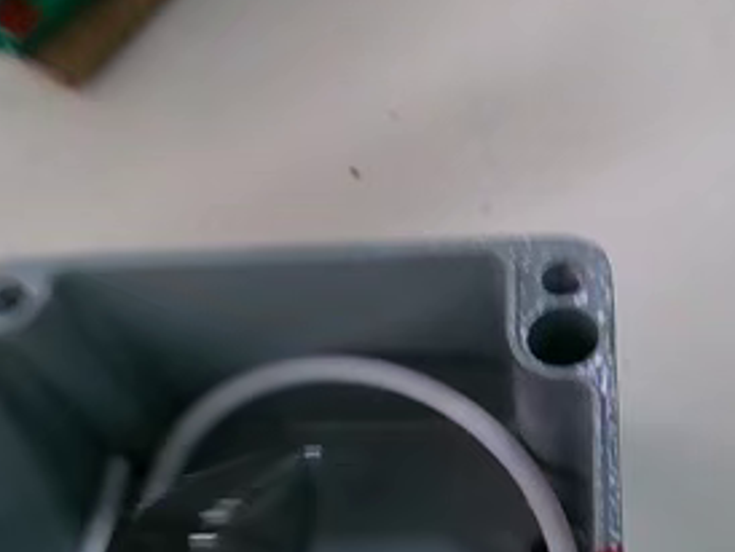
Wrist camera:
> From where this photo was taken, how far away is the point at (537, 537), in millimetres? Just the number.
127
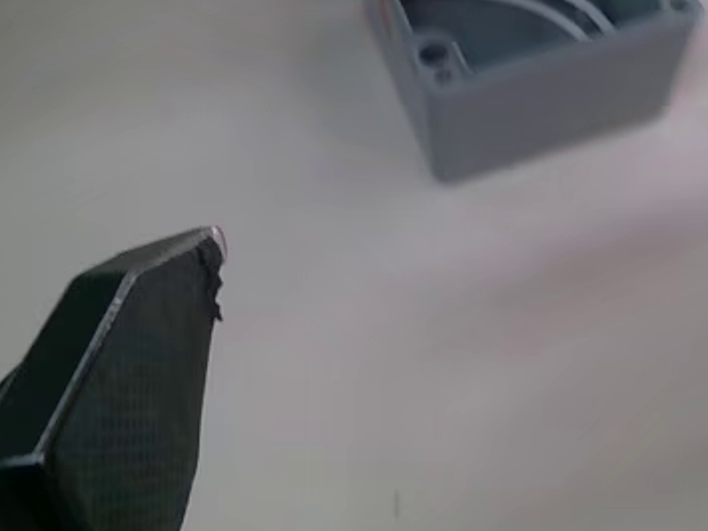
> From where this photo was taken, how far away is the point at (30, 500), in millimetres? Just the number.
64
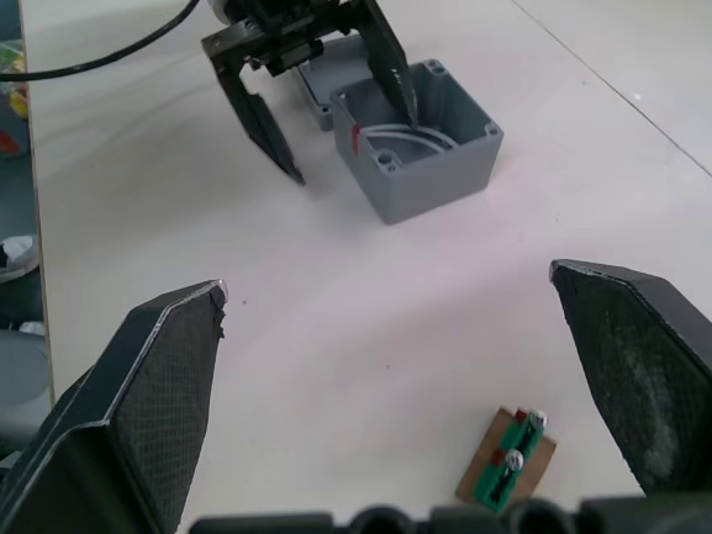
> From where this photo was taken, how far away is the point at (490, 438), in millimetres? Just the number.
206
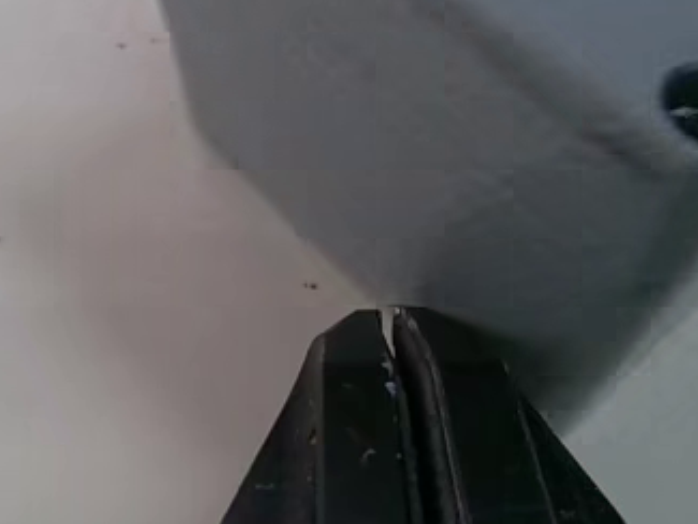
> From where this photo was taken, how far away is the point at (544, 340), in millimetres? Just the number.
79
